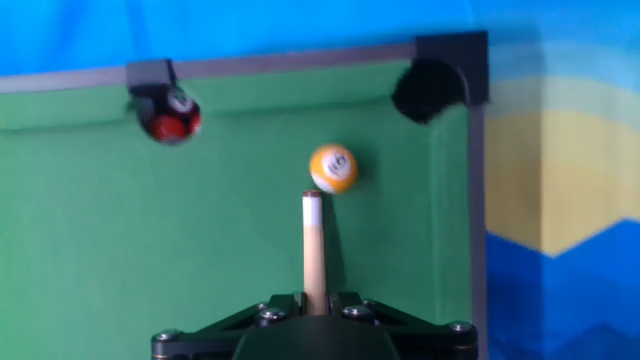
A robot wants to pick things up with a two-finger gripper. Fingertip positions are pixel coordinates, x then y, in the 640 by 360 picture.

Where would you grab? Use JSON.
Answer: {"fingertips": [[292, 177], [374, 161]]}

